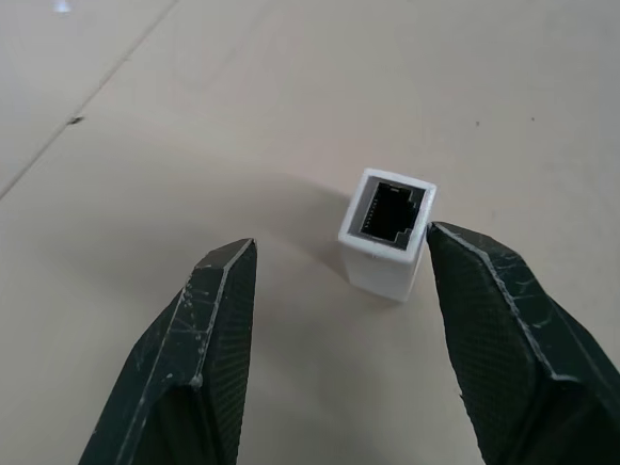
the spot at pixel <281, 212> depth value	12.8cm.
the spot at pixel <445, 292> distance to camera	9.4cm.
the spot at pixel <86, 132> depth from viewpoint	15.7cm.
shallower of the spot at pixel <370, 119> and the spot at pixel <238, 57>	The spot at pixel <370, 119>.
the spot at pixel <530, 242> camera distance	11.4cm.
the spot at pixel <380, 116> depth	13.9cm.
the spot at pixel <281, 212> to the spot at pixel <530, 242> straight line	7.0cm.
